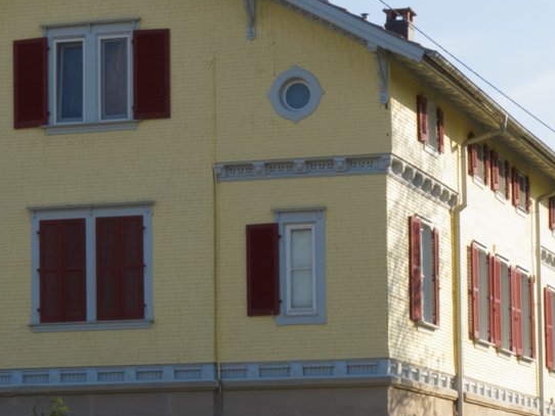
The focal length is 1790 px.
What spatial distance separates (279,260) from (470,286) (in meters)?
6.29

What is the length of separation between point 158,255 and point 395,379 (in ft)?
14.8

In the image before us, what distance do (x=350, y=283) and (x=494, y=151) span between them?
8889 mm

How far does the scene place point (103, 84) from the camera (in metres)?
30.9

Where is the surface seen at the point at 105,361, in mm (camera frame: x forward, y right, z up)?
(29959, -2886, -2583)

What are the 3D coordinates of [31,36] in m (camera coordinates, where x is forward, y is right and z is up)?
(31.09, -4.27, 2.98)

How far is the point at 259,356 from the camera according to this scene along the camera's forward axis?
2944 centimetres

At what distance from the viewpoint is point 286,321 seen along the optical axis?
29.4 metres

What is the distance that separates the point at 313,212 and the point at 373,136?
1.59 metres

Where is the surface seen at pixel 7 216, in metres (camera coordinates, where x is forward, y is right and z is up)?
(30.74, -4.65, -0.14)

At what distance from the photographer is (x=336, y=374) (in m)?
29.2

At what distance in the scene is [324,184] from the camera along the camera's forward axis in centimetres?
2972

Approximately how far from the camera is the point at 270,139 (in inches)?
1178

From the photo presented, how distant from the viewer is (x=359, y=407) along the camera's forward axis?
28996 mm

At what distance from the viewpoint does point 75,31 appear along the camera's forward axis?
1219 inches

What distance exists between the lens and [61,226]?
30.5 m

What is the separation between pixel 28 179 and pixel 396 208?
6.34 metres

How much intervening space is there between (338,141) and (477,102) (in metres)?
4.38
